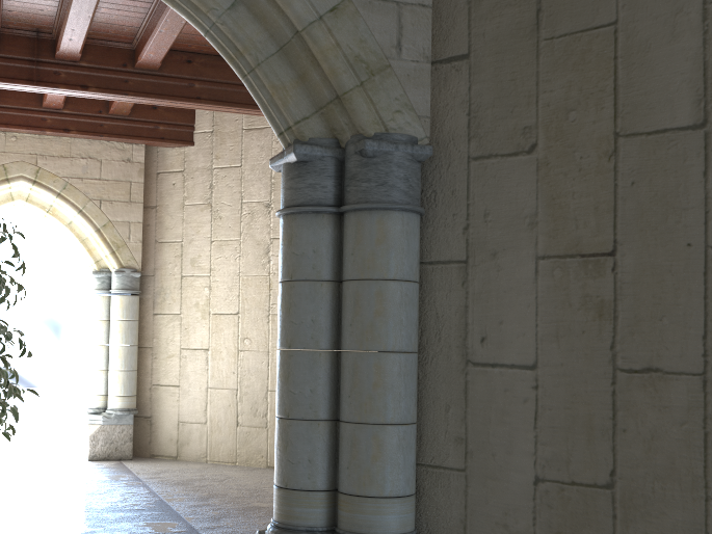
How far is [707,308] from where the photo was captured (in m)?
2.57

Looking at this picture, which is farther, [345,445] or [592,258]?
[345,445]

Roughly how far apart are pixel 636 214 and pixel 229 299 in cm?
595

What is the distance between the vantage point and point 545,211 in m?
2.89

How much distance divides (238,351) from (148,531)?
3.21 metres

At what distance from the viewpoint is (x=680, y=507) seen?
2.56 meters

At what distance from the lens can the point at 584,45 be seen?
286 centimetres

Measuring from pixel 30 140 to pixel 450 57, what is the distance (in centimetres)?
597

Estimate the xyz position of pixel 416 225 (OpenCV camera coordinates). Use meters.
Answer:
(0.20, -0.13, 3.06)

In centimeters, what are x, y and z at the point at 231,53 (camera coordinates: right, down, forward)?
(-42, -71, 308)

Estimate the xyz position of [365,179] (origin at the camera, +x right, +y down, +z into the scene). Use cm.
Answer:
(3, -28, 302)

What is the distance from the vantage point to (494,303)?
2977 mm

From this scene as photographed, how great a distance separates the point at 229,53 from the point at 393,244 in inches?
33.4

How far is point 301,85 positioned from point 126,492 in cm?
424

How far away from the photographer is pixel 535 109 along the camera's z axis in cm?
295

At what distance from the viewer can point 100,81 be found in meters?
6.84

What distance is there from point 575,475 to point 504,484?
0.79 feet

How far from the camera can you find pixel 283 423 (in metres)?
3.06

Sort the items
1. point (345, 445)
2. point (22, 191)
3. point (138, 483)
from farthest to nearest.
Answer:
point (22, 191), point (138, 483), point (345, 445)

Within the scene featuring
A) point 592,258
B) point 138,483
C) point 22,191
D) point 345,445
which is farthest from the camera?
point 22,191

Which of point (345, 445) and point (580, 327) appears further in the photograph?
point (345, 445)

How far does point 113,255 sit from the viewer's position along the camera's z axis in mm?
8355

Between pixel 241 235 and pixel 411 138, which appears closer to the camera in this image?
pixel 411 138
